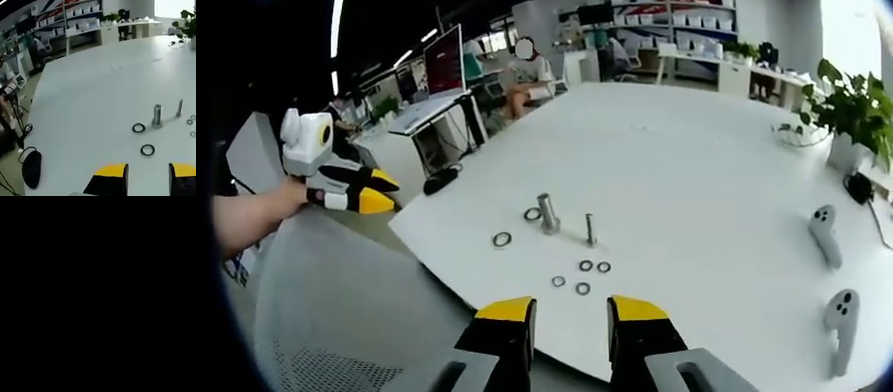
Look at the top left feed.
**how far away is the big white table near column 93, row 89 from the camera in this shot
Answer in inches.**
22.4

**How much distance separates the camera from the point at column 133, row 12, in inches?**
174.5

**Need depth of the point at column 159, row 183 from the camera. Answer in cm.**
21.2

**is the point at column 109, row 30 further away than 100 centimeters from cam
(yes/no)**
Yes

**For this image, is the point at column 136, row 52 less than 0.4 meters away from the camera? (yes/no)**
No

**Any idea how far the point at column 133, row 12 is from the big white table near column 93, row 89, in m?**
5.295

